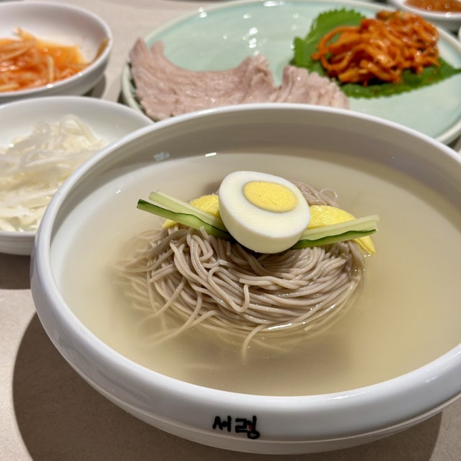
### Guess how far the egg yolk is from the lens.
37.5 cm

### Please work out how wide the buckwheat noodle is.
12.0 cm

### How far does the egg yolk extend at its longest?
2.8 cm

